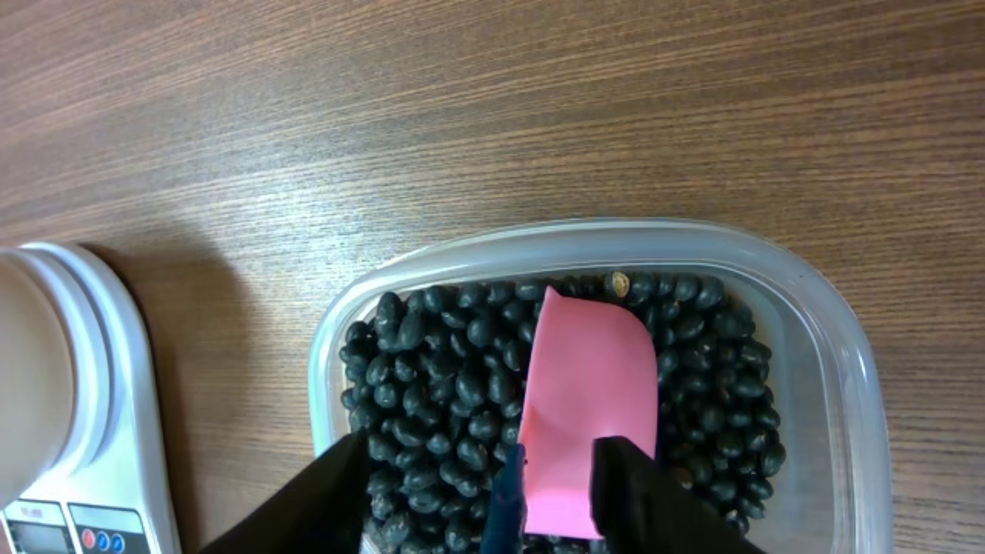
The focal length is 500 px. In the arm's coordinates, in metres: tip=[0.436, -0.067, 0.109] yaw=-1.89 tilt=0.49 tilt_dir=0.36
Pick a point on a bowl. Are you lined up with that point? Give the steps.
Bowl: at (534, 248)
Going straight down, the gripper lands at: (535, 400)
Offset right in the image ≈ -0.004 m
Offset up in the image ≈ 0.041 m
Image right, in the arm's axes = (cos(yaw), sin(yaw)) = (cos(-1.89), sin(-1.89)) = (-0.314, -0.949)
Image up, in the arm's axes = (-sin(yaw), cos(yaw)) = (0.949, -0.314)
Move = offset right × image right + offset up × image up = -0.004 × (-0.314, -0.949) + 0.041 × (0.949, -0.314) = (0.040, -0.009) m
Target = tip + move = (0.436, -0.067) + (0.040, -0.009) = (0.476, -0.076) m
Length of the move = √(0.040² + (-0.009)²) = 0.041 m
Lined up (within 0.02 m)? 0.041 ≥ 0.02, so no
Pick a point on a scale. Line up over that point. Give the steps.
Scale: at (94, 508)
Going straight down, the gripper lands at: (535, 400)
Offset right in the image ≈ -0.286 m
Offset up in the image ≈ -0.117 m
Image right, in the arm's axes = (cos(yaw), sin(yaw)) = (cos(-1.89), sin(-1.89)) = (-0.314, -0.949)
Image up, in the arm's axes = (-sin(yaw), cos(yaw)) = (0.949, -0.314)
Move = offset right × image right + offset up × image up = -0.286 × (-0.314, -0.949) + (-0.117) × (0.949, -0.314) = (-0.021, 0.308) m
Target = tip + move = (0.436, -0.067) + (-0.021, 0.308) = (0.415, 0.241) m
Length of the move = √((-0.021)² + 0.308²) = 0.309 m
Already lined up (within 0.02 m)? 0.309 ≥ 0.02, so no
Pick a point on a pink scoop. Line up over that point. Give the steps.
Pink scoop: at (590, 400)
Going straight down, the gripper lands at: (535, 400)
Offset right in the image ≈ 0.014 m
Offset up in the image ≈ 0.000 m
Image right, in the arm's axes = (cos(yaw), sin(yaw)) = (cos(-1.89), sin(-1.89)) = (-0.314, -0.949)
Image up, in the arm's axes = (-sin(yaw), cos(yaw)) = (0.949, -0.314)
Move = offset right × image right + offset up × image up = 0.014 × (-0.314, -0.949) + 0.000 × (0.949, -0.314) = (-0.004, -0.013) m
Target = tip + move = (0.436, -0.067) + (-0.004, -0.013) = (0.432, -0.080) m
Length of the move = √((-0.004)² + (-0.013)²) = 0.014 m
Already lined up (within 0.02 m)? 0.014 < 0.02, so yes
